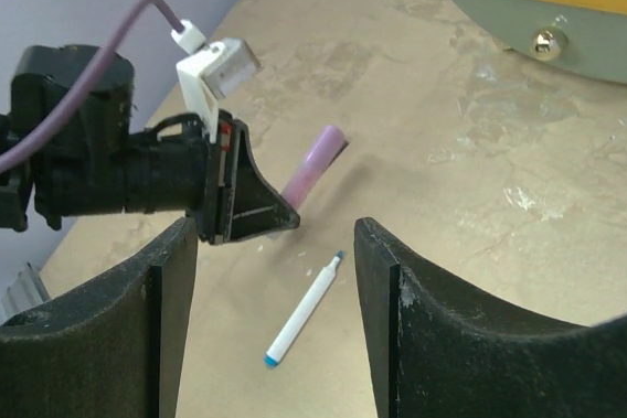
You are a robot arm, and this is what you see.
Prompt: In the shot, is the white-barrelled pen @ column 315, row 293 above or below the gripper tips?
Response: Below.

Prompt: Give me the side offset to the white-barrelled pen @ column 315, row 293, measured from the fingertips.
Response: 0.031 metres right.

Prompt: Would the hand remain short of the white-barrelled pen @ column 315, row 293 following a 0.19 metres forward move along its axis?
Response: No.

